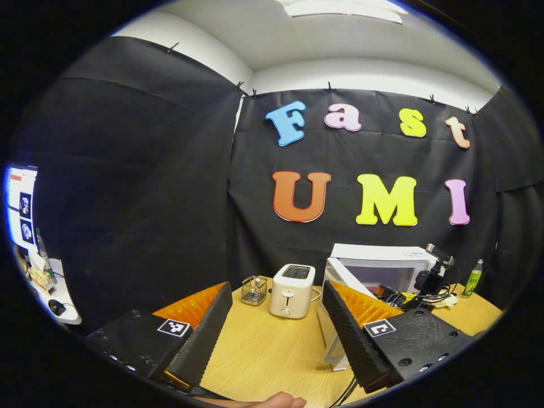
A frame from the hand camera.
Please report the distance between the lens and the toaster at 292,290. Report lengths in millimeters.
~448 millimeters
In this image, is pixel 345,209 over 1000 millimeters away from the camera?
no
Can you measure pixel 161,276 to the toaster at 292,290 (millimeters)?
~606 millimeters
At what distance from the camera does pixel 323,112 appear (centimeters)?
~92.4 centimeters
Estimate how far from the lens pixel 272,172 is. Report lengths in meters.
~0.972 meters
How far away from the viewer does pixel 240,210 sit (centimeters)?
~98.6 centimeters
